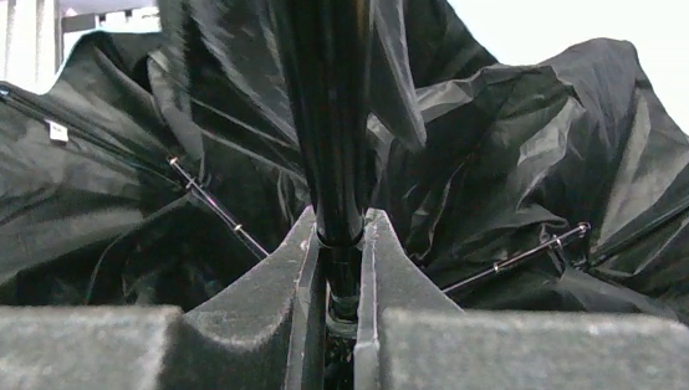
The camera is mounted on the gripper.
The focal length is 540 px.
What is the Euclidean distance between the surface at [250, 203] and the surface at [139, 258]? I need it in centimetres.
6.8
Range to the surface at [250, 203]? I need it in centimetres.
32.4
Range to the surface at [76, 252]? I need it in centimetres.
31.0
Camera-to-surface at [572, 123] range? I need it in centimetres.
28.9
